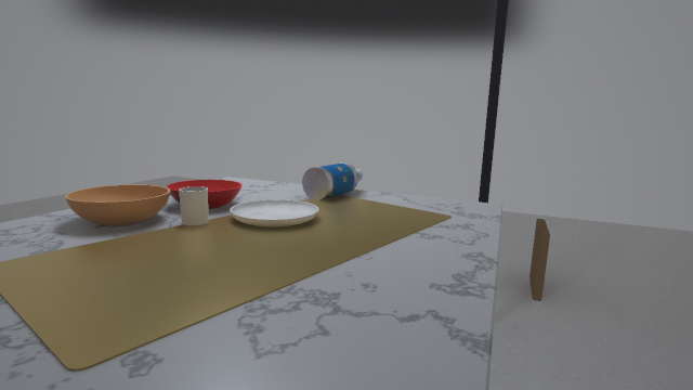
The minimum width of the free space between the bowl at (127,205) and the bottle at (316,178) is 25.4 cm.
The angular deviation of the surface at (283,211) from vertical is 88°.
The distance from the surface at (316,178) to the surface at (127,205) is 34.1 cm.
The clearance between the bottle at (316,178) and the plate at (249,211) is 8.5 cm.
